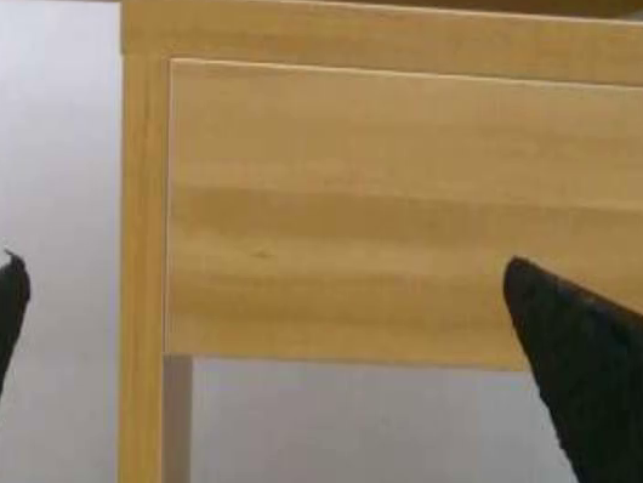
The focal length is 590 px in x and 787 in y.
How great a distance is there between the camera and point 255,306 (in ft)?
0.597

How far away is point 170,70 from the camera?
17.4 centimetres

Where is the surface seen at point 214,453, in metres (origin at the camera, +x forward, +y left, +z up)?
(0.810, 0.149, -0.222)

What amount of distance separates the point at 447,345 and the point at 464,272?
0.058ft

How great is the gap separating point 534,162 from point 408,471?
0.733 metres

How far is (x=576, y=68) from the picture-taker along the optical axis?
0.603 feet

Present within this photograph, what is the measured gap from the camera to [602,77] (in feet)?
0.607

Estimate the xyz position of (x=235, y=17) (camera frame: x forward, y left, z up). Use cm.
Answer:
(17.5, 2.5, 4.9)

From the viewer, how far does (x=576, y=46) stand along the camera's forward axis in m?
0.183

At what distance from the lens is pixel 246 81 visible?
17.6cm

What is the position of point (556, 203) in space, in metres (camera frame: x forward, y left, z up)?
(0.188, -0.067, 0.008)

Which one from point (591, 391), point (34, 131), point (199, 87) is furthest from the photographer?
point (34, 131)

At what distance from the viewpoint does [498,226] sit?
187 millimetres

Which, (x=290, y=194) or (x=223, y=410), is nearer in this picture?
(x=290, y=194)

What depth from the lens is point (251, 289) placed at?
18.1cm

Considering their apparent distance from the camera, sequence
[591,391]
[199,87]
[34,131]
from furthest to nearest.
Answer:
[34,131]
[199,87]
[591,391]

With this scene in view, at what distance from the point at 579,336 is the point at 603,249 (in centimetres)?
8.7

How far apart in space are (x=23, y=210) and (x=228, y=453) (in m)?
0.373

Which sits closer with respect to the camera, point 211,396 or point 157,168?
point 157,168

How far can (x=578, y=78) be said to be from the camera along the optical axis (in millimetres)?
184

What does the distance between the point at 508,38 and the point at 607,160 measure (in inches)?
1.55

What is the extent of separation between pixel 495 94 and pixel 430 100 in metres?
0.018

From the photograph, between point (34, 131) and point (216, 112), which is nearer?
point (216, 112)
